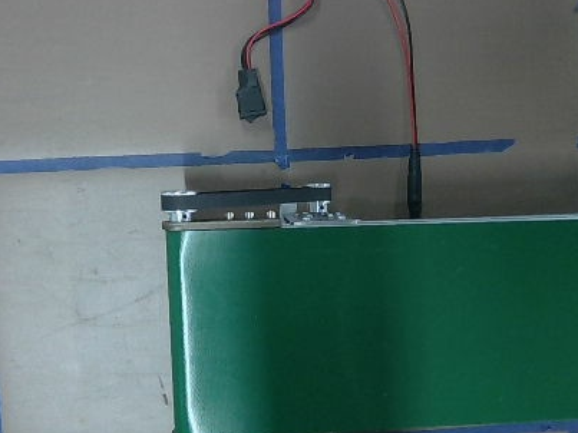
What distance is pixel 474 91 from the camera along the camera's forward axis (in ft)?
1.749

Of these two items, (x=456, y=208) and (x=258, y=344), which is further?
(x=456, y=208)

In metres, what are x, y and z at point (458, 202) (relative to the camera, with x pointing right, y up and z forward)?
(0.135, 0.011, 0.542)

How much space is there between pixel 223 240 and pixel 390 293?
0.123 meters

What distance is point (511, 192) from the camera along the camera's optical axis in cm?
54.5

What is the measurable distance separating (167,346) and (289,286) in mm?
133

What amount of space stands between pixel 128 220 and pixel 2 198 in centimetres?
9.8

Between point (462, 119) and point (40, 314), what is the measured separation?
368 millimetres

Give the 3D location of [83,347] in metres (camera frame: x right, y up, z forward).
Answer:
(-0.165, -0.106, 0.524)

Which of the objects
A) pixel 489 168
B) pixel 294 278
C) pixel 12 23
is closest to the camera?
pixel 294 278

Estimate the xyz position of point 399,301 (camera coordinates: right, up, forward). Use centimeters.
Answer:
(7.7, -6.0, 47.0)

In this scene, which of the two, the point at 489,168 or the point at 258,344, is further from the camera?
the point at 489,168

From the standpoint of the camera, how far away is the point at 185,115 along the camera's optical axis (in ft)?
1.680

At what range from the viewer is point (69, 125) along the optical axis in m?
0.504

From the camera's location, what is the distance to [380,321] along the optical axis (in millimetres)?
470

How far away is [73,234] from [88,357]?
10.1cm

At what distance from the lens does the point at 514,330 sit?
0.480 metres

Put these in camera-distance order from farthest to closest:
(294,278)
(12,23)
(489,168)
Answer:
(489,168), (12,23), (294,278)

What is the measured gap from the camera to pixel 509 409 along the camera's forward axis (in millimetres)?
486

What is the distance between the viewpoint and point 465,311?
1.560ft

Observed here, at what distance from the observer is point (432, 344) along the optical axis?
475 mm

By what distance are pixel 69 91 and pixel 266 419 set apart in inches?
11.23
